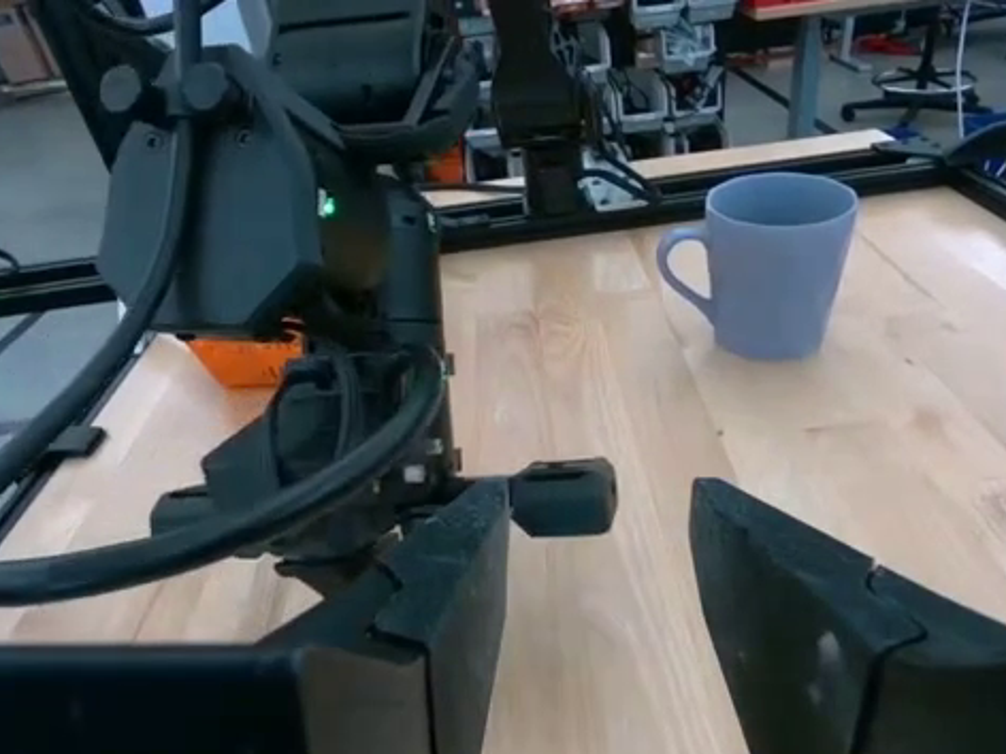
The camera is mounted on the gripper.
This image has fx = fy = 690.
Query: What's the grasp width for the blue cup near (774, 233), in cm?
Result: 10.7 cm
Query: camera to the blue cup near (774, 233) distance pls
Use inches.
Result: 15.2 in
